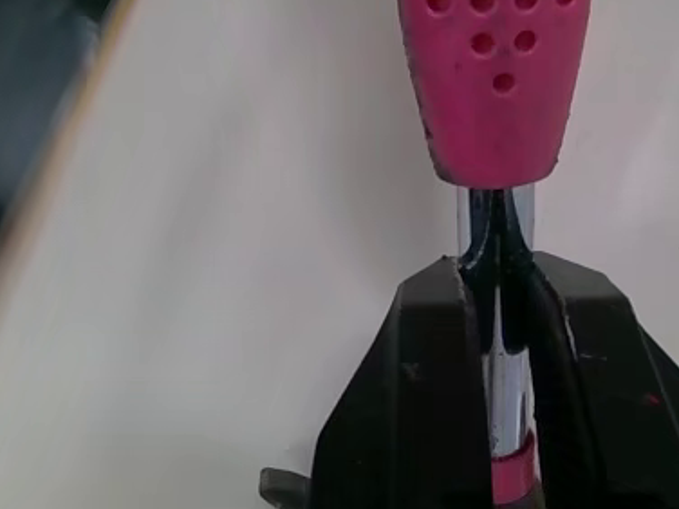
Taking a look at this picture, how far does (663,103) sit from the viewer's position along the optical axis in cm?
11.1

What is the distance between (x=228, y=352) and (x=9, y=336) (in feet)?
0.11

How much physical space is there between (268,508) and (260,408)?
0.058 feet

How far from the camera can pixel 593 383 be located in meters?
0.07

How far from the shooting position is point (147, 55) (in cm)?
11.1

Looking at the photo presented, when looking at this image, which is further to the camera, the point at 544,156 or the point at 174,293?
the point at 174,293

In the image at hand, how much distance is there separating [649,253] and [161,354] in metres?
0.08

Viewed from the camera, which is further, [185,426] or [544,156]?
[185,426]

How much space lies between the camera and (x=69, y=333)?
11.7cm

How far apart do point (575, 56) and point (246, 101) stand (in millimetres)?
53

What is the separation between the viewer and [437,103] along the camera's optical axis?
3.24 inches

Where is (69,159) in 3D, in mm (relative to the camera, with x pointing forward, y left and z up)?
(114, 41, 15)

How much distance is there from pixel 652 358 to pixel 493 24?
0.04 m

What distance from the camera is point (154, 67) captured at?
11.1 cm

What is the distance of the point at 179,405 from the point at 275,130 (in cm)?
4.7

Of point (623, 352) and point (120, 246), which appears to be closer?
point (623, 352)

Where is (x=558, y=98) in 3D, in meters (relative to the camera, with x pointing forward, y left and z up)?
(0.080, -0.026, 0.018)

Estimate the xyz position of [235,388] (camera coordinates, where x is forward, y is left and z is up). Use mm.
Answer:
(119, 16, -22)

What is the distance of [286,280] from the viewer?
116 millimetres

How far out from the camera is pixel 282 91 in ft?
0.36

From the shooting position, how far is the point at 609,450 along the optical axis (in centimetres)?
6.0
